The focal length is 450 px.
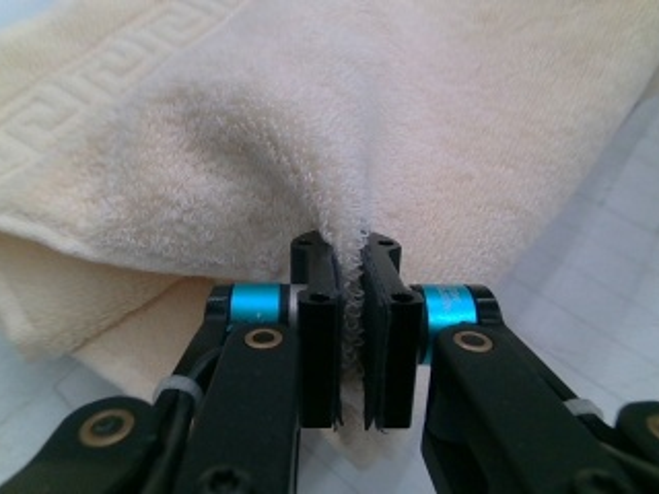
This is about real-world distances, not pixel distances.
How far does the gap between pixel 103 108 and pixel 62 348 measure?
0.131 metres

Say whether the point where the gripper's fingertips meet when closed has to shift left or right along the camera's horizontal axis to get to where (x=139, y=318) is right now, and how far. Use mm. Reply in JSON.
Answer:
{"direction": "left", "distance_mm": 69}

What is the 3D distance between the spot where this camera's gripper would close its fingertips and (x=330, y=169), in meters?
0.027

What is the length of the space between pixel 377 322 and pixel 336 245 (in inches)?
1.04

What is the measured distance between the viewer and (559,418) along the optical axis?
0.057 m

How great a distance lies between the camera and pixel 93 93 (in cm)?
21.9

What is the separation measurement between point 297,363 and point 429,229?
4.01 inches

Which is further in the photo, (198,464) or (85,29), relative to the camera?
(85,29)

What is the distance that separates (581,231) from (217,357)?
0.578 ft

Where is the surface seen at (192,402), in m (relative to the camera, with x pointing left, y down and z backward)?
(0.020, 0.022, -0.062)

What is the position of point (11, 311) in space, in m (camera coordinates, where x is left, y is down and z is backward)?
(0.090, 0.018, -0.120)

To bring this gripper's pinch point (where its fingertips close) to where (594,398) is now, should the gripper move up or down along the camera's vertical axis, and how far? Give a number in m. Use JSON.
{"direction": "down", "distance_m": 0.044}

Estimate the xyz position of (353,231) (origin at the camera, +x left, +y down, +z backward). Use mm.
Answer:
(-5, -4, -107)

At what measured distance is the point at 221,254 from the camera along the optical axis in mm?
124

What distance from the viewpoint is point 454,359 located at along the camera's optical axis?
6.9cm

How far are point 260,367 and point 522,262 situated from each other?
148 millimetres

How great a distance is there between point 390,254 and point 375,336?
0.076 ft

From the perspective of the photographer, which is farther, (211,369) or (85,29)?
(85,29)

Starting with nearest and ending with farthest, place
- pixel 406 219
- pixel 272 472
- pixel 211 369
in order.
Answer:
1. pixel 272 472
2. pixel 211 369
3. pixel 406 219

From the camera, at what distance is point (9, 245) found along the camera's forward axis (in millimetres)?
122

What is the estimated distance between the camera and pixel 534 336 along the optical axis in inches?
6.58

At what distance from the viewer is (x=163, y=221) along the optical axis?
0.118 m

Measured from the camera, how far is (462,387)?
0.064m

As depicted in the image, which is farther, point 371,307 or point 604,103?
point 604,103

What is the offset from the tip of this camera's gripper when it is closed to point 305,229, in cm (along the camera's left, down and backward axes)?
(0.8, -1.2, -0.7)

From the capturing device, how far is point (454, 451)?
0.072 m

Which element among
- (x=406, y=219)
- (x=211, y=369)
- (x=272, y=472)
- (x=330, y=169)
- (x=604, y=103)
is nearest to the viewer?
(x=272, y=472)
